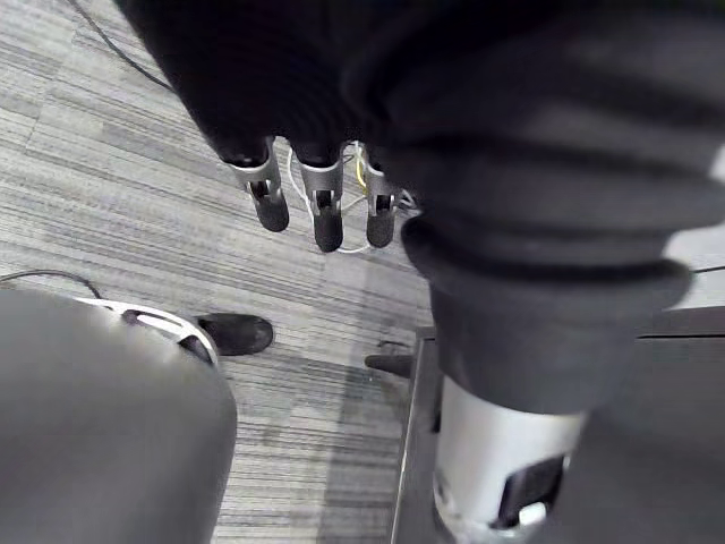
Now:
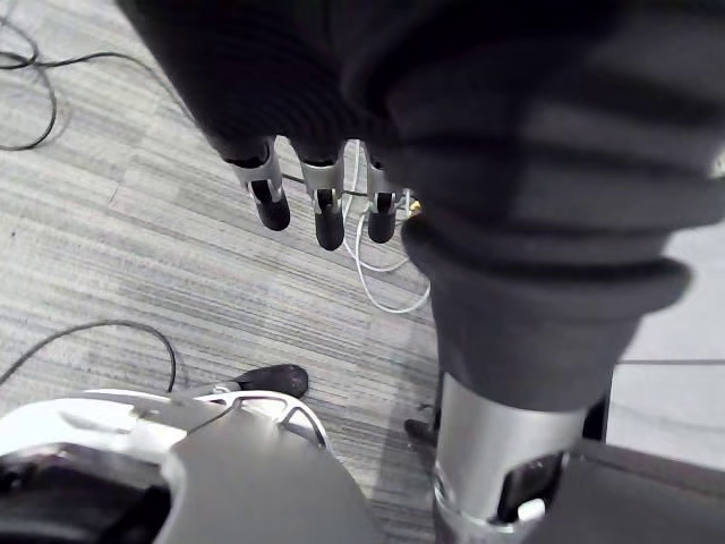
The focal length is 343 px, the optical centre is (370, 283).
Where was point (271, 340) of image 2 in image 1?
[219, 285]
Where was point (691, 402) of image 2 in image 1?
hidden
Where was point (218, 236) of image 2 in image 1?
[151, 176]
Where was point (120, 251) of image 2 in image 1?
[42, 194]
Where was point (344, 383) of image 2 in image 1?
[302, 325]
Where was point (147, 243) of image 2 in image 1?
[72, 184]
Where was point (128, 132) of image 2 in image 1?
[43, 63]
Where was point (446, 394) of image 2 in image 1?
on the gripper
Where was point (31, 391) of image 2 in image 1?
out of view
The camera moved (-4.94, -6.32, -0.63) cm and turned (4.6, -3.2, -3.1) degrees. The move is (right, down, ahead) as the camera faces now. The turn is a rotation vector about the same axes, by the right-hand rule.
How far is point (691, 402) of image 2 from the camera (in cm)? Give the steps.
Same point in image 1: hidden, so can't triangulate
Depth ≈ 60.8 cm
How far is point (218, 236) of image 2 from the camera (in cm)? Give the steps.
Same point in image 1: (151, 176)
Lens distortion: small
Corrected for the turn = (151, 176) rotated by (-4.6, 3.2, 3.1) degrees = (186, 198)
Disparity in y = 198 − 236 = -38 px
Pixels from centre = 198 − 283 = -85 px
Depth = (focal length × move down − pixels from centre × move ahead) / disparity = (343 × (-6.32) − (-85) × (-0.63)) / (-38) = (-2167.76 − 53.55) / (-38) = -2221.31 / (-38) = 58.5 cm
